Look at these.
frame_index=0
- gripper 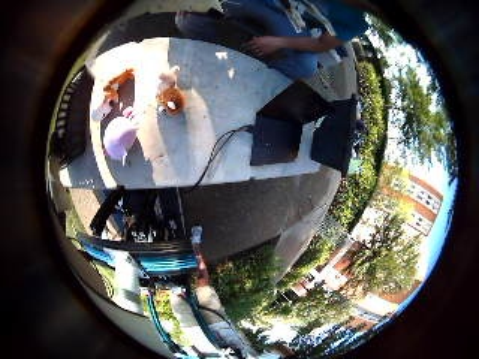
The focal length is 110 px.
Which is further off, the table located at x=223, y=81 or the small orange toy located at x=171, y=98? The more distant is the table.
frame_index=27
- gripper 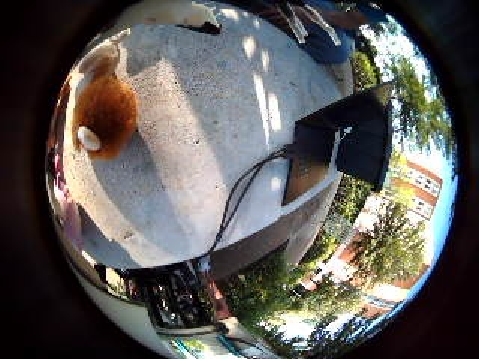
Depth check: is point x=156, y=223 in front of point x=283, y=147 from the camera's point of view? yep
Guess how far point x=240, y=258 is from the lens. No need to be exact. Maybe 1155 millimetres.
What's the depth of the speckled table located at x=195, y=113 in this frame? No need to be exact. Estimated at 136 millimetres.
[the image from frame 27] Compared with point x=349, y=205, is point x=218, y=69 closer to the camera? yep
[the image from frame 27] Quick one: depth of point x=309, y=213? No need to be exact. It's 2021 millimetres away.
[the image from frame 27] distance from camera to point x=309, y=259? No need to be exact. Roughly 3865 millimetres from the viewpoint.
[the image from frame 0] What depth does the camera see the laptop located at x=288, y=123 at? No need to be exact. The laptop located at x=288, y=123 sits about 568 millimetres away.
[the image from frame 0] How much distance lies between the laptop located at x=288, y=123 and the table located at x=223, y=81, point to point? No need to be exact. ~382 millimetres
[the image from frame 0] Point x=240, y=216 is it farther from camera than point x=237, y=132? yep
